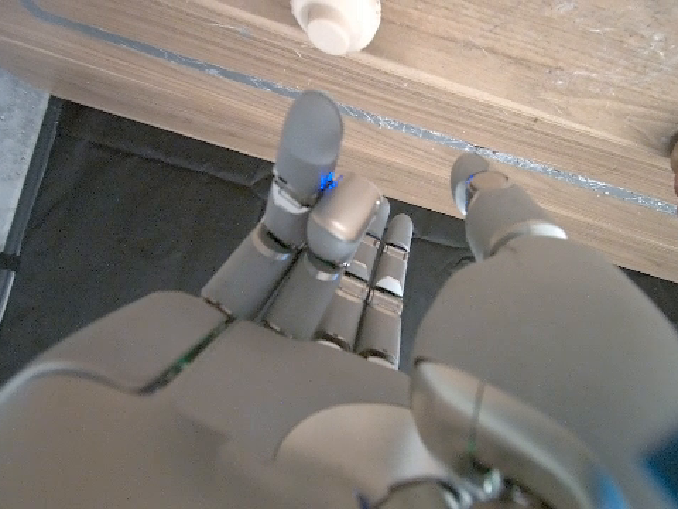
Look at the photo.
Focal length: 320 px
1. Looking at this photo, would you say pixel (61, 331) is nearer to the camera than pixel (471, 137)?
No
2. Tell me how far into the scene pixel (393, 106) sits, measured from the camera. Round it.
Approximately 27 cm.
3. Distance of pixel (221, 200) from the lens? Round it.
Roughly 55 cm.
4. Is pixel (592, 242) or is pixel (610, 190) the farther one from the camera?
It would be pixel (592, 242).
5. Please determine how far apart pixel (610, 190) and pixel (61, 331) are. Round it.
Looks like 78 cm.
6. What is the distance between the camera and pixel (452, 67)? Round it.
The depth is 21 cm.
7. How far is it from pixel (452, 67) over to pixel (393, 106)? Round it.
It's about 7 cm.
